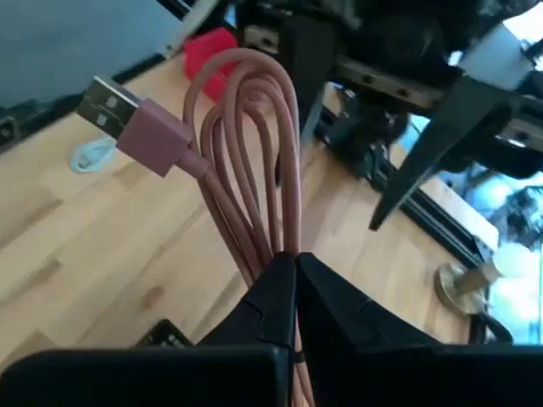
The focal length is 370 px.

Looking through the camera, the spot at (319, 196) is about 0.663 metres away.
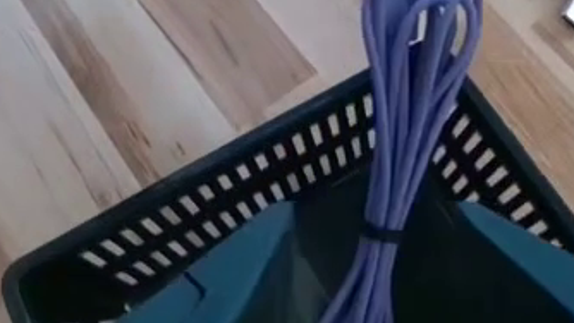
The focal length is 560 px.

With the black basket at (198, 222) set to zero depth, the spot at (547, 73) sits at 0.036 metres.
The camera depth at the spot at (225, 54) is 0.251 metres.
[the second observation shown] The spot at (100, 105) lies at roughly 0.250 metres from the camera.
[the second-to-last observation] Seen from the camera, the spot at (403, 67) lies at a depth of 0.190 metres.
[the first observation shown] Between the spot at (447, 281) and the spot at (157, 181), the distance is 0.543 metres.
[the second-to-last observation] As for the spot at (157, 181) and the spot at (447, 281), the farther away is the spot at (447, 281).
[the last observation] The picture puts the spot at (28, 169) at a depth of 0.244 metres.
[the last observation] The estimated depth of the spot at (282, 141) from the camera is 0.186 metres.
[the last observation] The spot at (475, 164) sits 0.193 metres from the camera.
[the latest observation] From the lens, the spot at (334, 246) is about 0.220 metres away.
